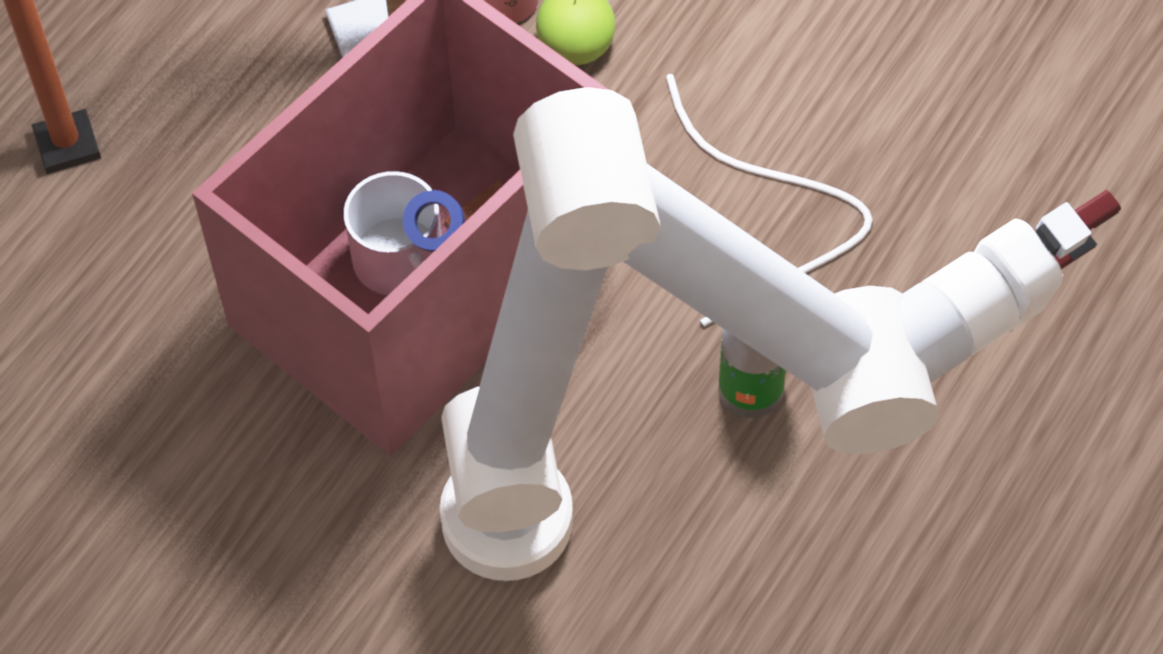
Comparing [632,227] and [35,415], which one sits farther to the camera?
[35,415]

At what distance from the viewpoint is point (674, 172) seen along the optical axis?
2361 mm

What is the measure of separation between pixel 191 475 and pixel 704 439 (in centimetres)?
44.6

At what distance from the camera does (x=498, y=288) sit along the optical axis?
7.172 ft

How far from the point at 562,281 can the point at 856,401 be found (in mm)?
224

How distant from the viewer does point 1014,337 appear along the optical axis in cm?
227.0

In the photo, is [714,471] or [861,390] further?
[714,471]

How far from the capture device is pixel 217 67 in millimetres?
2426

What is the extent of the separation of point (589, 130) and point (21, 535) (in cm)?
74.7

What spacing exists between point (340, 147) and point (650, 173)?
555 millimetres

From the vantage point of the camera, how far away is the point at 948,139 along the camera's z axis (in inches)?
93.49

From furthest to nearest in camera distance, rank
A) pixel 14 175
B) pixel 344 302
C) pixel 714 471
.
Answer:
pixel 14 175 → pixel 714 471 → pixel 344 302

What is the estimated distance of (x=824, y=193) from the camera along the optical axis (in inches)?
92.41

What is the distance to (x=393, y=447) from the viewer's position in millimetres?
2214

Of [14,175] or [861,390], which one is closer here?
[861,390]

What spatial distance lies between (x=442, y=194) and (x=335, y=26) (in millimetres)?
296

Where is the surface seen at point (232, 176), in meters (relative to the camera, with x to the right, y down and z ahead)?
(-0.288, -0.124, 2.108)

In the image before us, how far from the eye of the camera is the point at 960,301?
184.9cm

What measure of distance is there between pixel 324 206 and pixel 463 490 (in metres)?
0.357

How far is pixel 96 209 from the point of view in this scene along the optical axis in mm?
2350

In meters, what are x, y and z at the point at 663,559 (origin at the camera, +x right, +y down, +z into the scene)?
(0.070, 0.197, 2.169)

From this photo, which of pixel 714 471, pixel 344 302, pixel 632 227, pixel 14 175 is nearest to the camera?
pixel 632 227

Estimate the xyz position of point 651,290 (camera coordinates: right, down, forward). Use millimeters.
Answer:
(62, -33, 2299)
